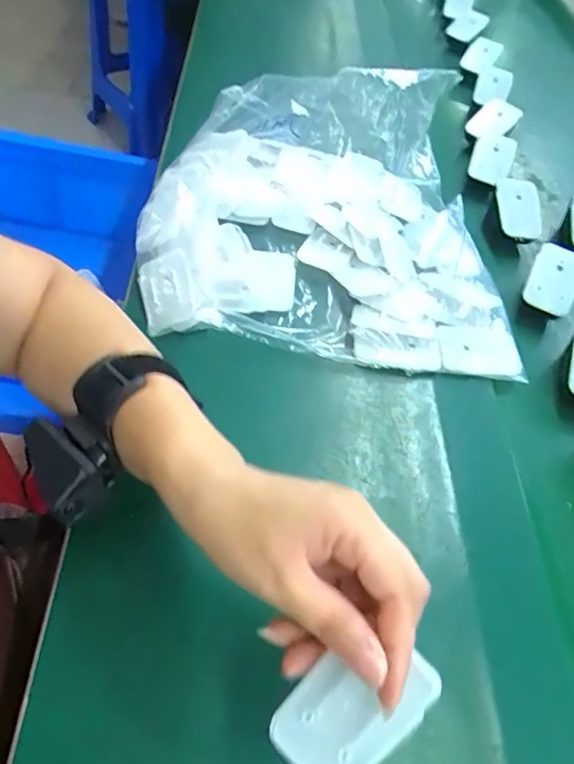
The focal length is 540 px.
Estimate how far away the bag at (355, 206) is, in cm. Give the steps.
Endpoints: (138, 287), (495, 287)
Physical span ≈ 31.6 cm
Span in pixels = 495 - 138 = 357 px
Depth = focal length * physical span / span in pixels = 540 * 31.6 / 357 = 47.8 cm
